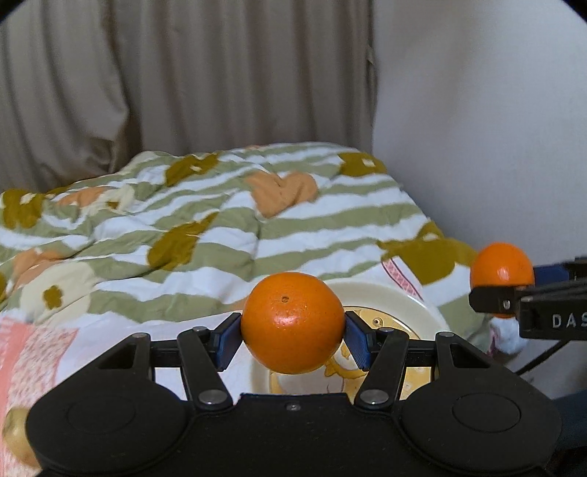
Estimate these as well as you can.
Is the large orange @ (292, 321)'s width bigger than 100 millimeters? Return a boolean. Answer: False
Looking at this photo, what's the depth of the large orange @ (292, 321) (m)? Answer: It's 0.12 meters away.
